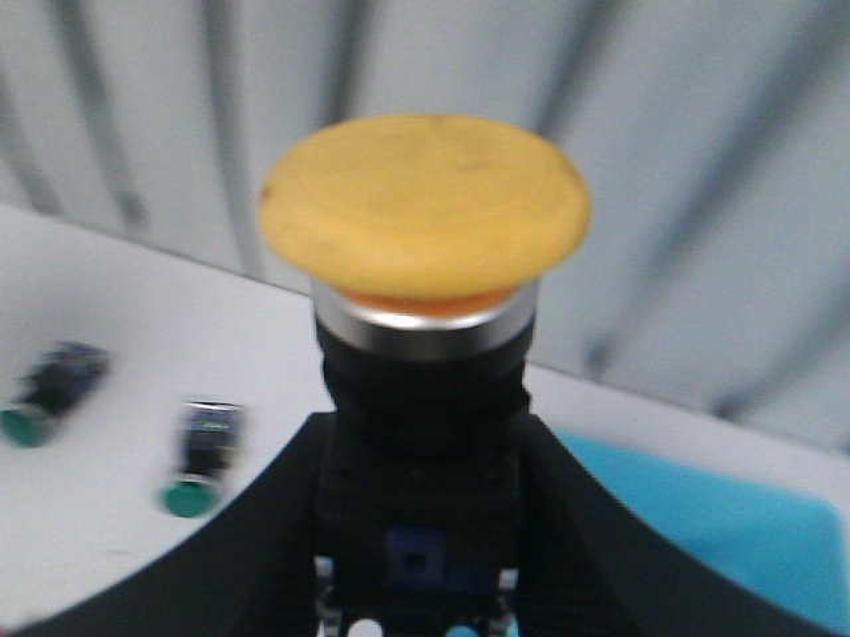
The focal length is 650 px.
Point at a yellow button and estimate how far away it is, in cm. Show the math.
Position in the image: (396, 206)
Edges: (260, 208), (589, 208)
Span in the image = 589 − 260 = 329 px
True span ≈ 4.3 cm
Depth = focal length × true span / span in the image = 650 × 4.3 / 329 = 8.5 cm
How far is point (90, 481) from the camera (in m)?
0.469
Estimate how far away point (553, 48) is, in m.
0.346
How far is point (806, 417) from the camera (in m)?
0.522
